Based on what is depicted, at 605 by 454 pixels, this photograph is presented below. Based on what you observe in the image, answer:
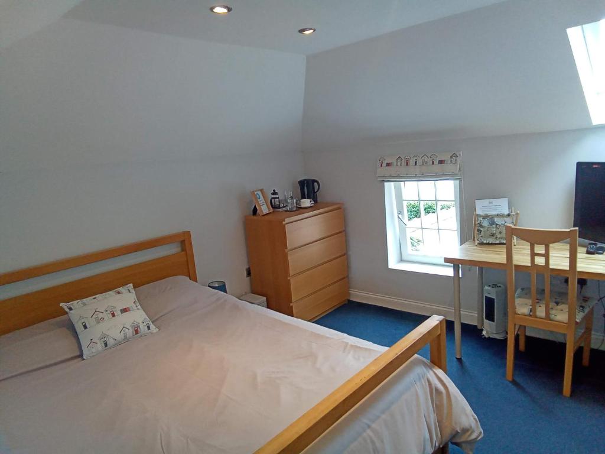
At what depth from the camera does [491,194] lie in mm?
3203

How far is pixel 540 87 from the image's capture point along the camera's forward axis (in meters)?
2.58

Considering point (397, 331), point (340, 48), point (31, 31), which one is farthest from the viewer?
point (397, 331)

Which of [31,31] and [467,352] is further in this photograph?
[467,352]

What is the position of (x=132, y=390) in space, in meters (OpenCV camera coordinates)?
(-0.79, 0.75, 1.93)

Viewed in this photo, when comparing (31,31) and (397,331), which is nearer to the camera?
(31,31)

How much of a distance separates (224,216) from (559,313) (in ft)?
8.36

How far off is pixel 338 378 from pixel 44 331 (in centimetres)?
171

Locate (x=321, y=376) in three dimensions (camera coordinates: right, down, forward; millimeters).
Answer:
(83, 668, 1868)

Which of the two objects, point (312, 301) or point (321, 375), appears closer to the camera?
point (321, 375)

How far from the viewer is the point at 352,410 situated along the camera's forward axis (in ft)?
5.24

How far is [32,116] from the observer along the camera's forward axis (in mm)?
2238

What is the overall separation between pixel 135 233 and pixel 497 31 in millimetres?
2645

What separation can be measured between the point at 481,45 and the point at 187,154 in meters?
2.17

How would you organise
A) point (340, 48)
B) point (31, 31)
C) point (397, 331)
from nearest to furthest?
point (31, 31) → point (340, 48) → point (397, 331)

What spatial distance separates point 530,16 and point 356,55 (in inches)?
40.8

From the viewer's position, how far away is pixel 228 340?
2322 mm

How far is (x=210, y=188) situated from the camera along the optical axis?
349 cm

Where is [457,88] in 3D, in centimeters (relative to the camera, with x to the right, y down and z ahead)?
(104, -93, 280)

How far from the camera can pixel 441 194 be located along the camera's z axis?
3.61 m

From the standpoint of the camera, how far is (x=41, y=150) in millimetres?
2447

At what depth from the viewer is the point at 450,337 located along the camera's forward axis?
10.8 ft

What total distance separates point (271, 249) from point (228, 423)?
203 centimetres
